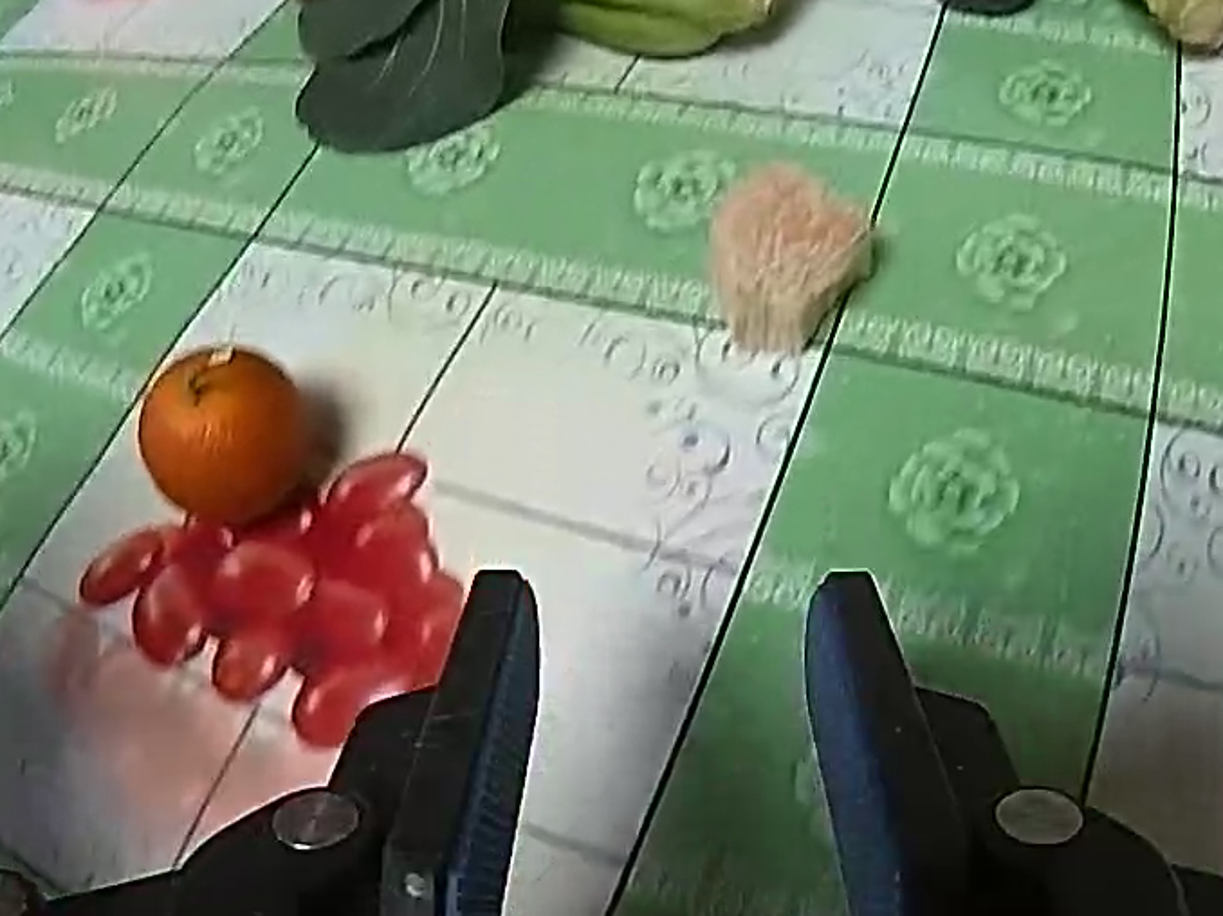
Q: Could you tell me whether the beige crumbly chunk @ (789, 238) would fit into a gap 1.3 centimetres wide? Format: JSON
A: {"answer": false}
